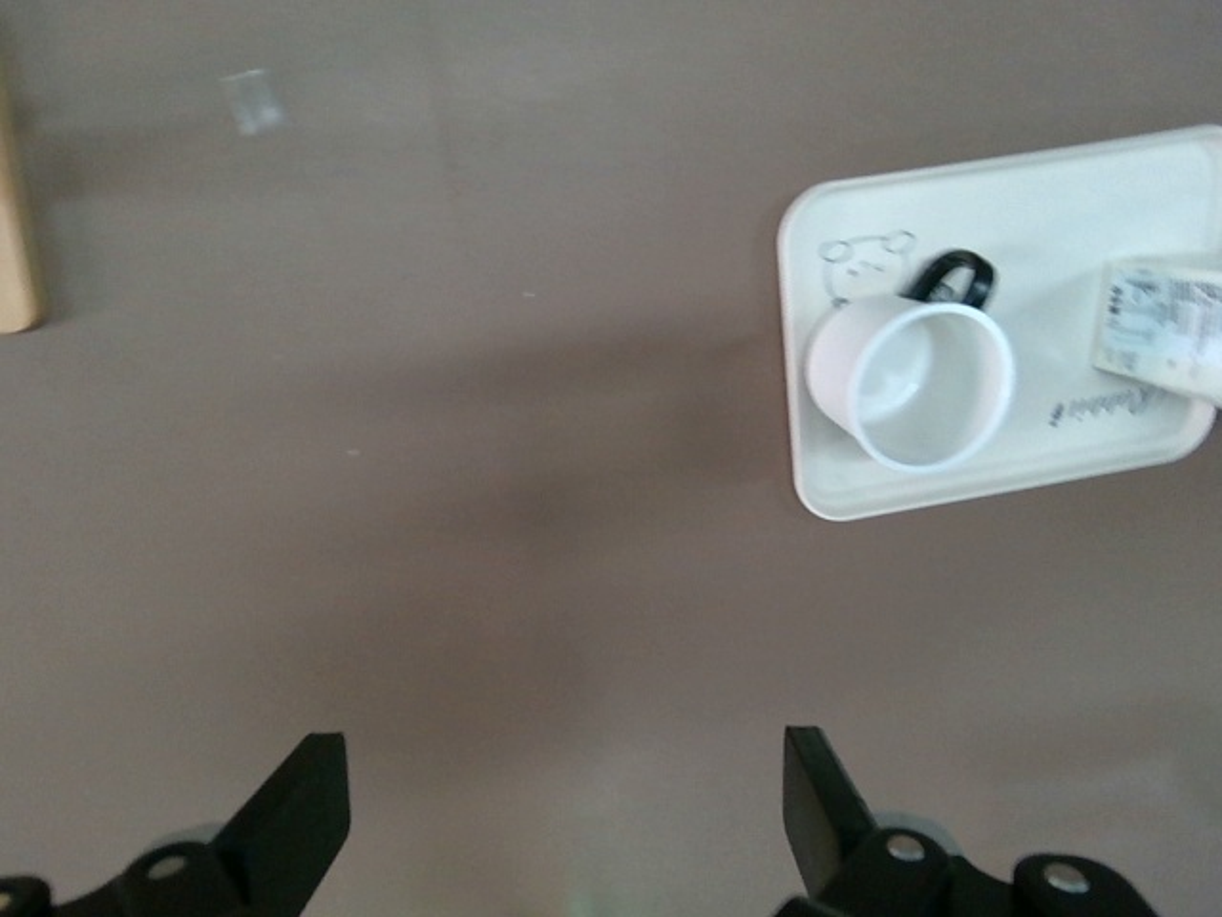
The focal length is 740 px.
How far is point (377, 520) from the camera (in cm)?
47.6
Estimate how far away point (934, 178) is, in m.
0.447
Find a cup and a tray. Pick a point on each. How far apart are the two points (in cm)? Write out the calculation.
Cup: at (909, 371), depth ~ 48.7 cm
Tray: at (1051, 214), depth ~ 46.3 cm
Offset in the image plane ~ 12.6 cm
Depth offset = 48.7 - 46.3 = 2.4 cm
Distance = sqrt(offset in the image plane**2 + depth offset**2) = sqrt(12.6**2 + 2.4**2) = 12.8 cm
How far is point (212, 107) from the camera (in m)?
0.392
